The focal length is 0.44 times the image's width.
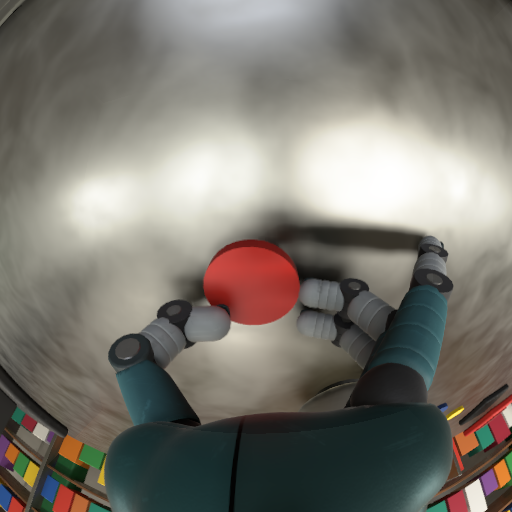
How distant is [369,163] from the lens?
0.314 ft

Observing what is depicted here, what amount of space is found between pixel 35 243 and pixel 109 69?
142 mm

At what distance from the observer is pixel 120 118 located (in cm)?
8.6

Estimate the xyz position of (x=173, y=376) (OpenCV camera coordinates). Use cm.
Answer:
(-7.6, 11.2, 18.0)

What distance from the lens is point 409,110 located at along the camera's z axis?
0.080 meters

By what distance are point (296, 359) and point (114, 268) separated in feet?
0.481

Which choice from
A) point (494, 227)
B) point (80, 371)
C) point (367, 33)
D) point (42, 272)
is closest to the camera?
point (367, 33)

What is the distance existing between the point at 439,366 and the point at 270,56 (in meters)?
0.321

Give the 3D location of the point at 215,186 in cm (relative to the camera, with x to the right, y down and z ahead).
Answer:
(-1.9, -3.3, 10.4)

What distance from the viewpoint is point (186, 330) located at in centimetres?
10.9

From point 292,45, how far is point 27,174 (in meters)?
0.187

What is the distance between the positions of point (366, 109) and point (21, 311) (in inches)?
14.81

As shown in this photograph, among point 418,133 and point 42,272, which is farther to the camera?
point 42,272

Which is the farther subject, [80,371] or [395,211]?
[80,371]

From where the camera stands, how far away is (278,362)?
162 millimetres

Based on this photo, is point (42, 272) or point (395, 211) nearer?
point (395, 211)

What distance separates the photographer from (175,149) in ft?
0.314

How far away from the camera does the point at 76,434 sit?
558mm

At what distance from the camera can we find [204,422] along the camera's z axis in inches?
9.15

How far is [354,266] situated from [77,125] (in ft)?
0.597

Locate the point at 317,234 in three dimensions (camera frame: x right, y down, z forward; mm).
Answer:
(32, -11, 114)

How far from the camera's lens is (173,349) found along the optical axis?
3.94 inches

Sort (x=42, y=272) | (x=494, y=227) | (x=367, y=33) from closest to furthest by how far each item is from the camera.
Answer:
1. (x=367, y=33)
2. (x=494, y=227)
3. (x=42, y=272)
